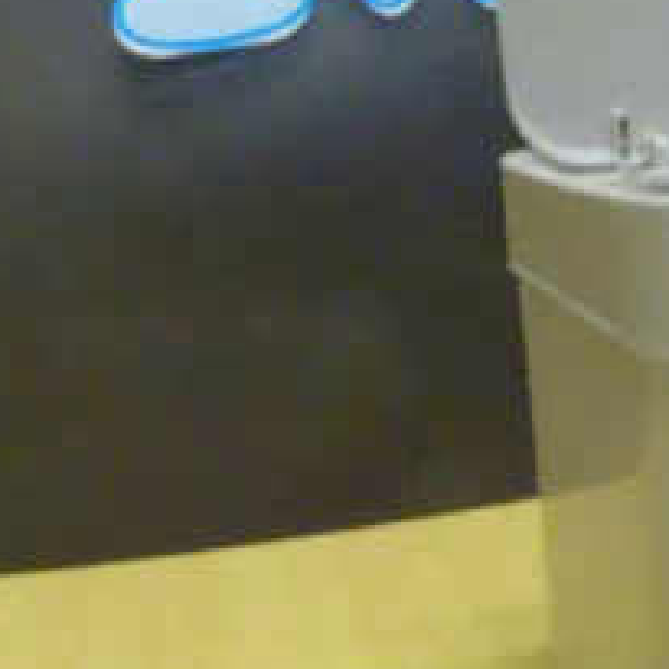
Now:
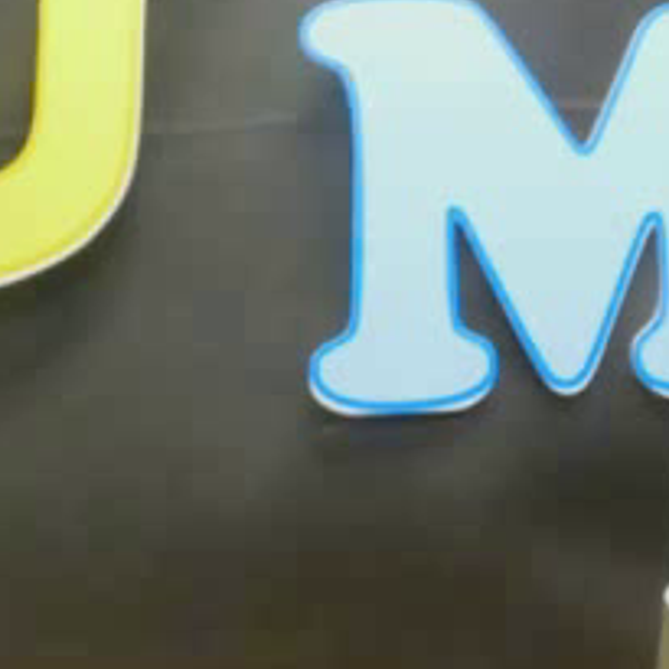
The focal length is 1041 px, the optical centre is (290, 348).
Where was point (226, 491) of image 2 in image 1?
[45, 163]
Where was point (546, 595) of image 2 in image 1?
[397, 235]
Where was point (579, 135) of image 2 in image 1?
out of view
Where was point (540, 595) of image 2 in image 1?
[391, 236]
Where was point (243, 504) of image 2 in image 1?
[64, 174]
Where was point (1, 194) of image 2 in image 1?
out of view
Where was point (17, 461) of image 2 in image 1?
out of view
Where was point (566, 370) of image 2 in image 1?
out of view
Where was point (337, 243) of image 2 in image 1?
out of view
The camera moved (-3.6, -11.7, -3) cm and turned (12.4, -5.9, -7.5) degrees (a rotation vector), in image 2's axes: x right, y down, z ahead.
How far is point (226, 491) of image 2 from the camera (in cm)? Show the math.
Same point in image 1: (45, 163)
Lens distortion: too large to triangulate
Estimated depth ≈ 76.1 cm
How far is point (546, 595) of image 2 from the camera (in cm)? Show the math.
Same point in image 1: (397, 235)
Lens distortion: too large to triangulate
Estimated depth ≈ 76.6 cm
